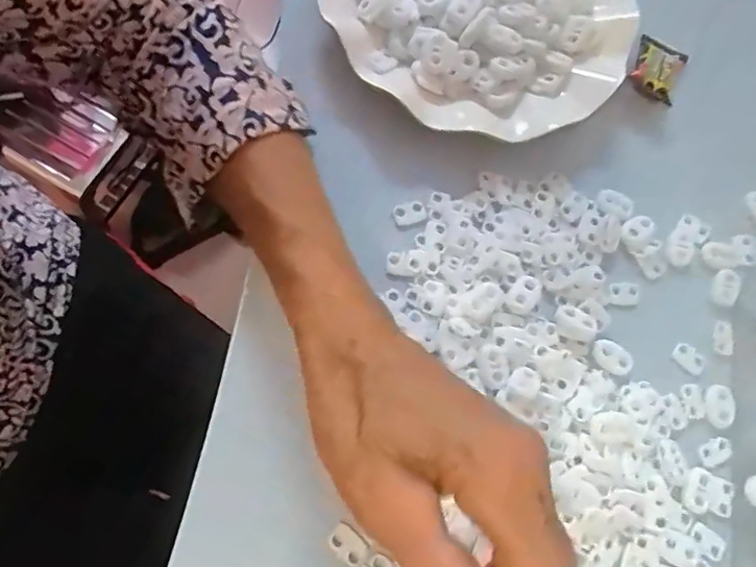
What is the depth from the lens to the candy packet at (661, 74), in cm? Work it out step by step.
Edge pixels: (665, 45), (646, 97)
Physical span parallel to the image plane ≈ 3.4 cm
Span in the image = √((665 - 646)² + (97 - 45)²) = 55 px
Focal length ≈ 600 px
Depth = focal length · physical span / span in the image = 600 · 3.4 / 55 = 37.1 cm
